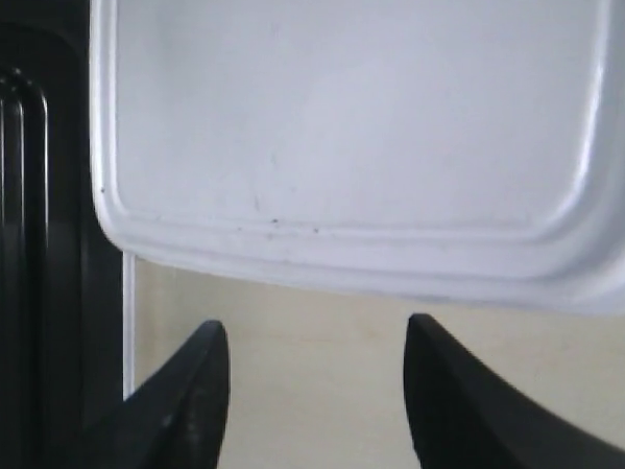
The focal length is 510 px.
**Which is closest to the camera between the surface at (153, 78) and the surface at (511, 436)? Tell me briefly.**
The closer one is the surface at (511, 436).

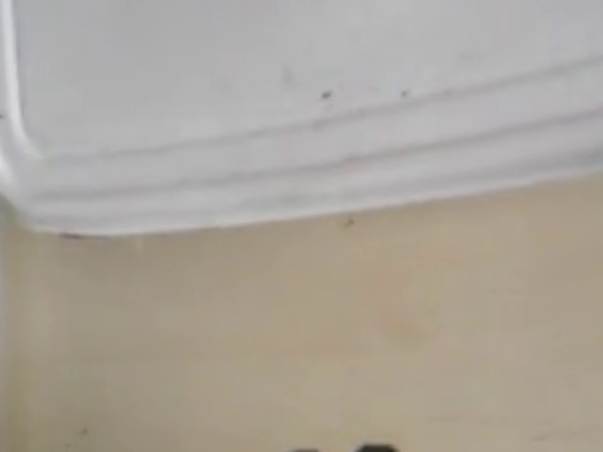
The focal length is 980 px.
**Which is closest to the camera between the surface at (556, 373) and the surface at (536, 76)? Tell me briefly.**
The closer one is the surface at (536, 76).

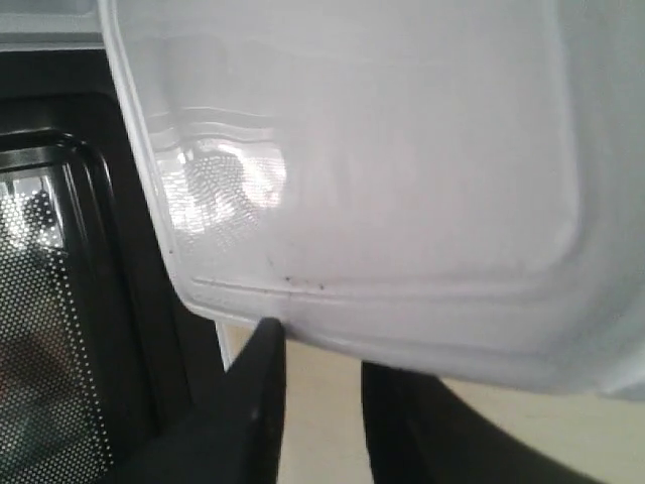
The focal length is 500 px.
**Which is closest to the camera between the surface at (62, 186) and the surface at (277, 351)? Tell me briefly.**
The closer one is the surface at (277, 351).

